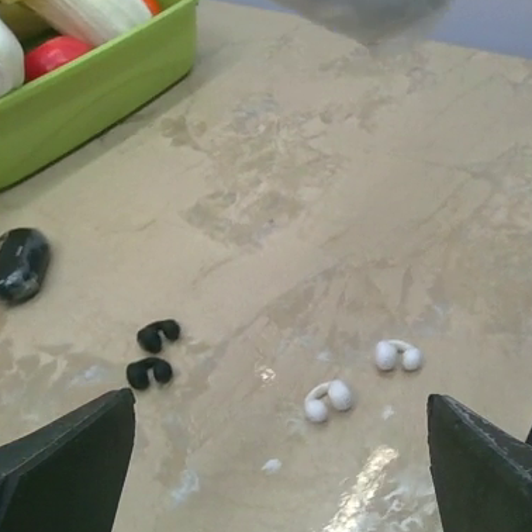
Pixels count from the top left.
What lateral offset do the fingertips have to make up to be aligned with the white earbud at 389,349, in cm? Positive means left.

-5.6

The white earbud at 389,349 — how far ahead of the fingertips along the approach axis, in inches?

4.7

